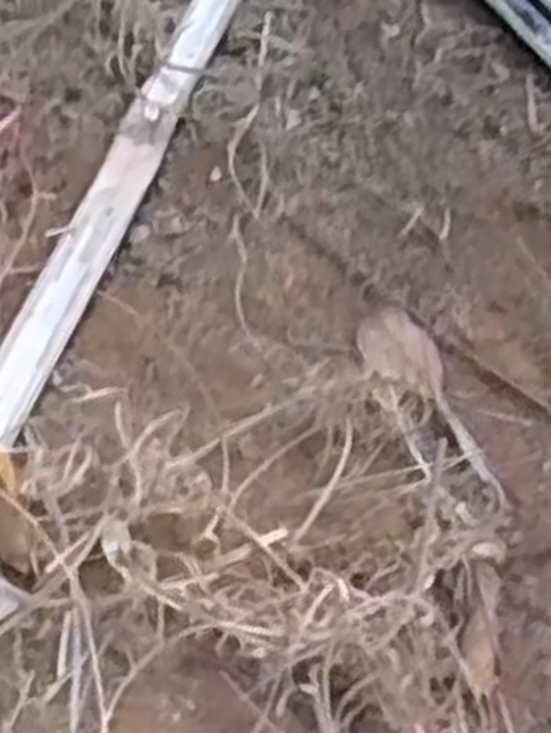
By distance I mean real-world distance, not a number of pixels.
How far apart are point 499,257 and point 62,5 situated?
14.69 inches

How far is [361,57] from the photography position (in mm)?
946

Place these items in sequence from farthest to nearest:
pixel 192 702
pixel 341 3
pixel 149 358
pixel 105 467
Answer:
pixel 341 3 > pixel 149 358 > pixel 105 467 > pixel 192 702

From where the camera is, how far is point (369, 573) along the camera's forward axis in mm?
666

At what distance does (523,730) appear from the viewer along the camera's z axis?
65.0cm

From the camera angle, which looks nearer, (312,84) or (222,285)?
(222,285)

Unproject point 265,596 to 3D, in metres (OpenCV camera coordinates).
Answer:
(-0.005, 0.117, 0.632)

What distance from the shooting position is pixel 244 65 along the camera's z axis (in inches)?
35.59

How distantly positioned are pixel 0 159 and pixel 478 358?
0.341 metres

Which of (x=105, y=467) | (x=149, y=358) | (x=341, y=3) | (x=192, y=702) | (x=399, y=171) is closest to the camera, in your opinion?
(x=192, y=702)

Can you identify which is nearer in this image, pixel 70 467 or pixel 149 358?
pixel 70 467

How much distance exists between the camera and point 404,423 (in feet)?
2.438

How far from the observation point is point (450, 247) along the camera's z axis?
84.0 cm

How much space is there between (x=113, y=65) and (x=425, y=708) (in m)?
0.497

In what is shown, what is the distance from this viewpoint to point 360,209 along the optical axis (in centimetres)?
84.6

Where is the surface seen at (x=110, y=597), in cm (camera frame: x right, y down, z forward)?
(-8.6, 12.0, 63.7)

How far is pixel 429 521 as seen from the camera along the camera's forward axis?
0.673 metres

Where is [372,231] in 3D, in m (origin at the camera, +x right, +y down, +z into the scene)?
(0.064, -0.089, 0.837)

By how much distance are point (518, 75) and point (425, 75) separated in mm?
71

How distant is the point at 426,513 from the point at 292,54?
15.74 inches

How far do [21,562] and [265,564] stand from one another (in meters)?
0.128

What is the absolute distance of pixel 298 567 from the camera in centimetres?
65.7

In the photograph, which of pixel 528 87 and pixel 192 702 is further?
pixel 528 87
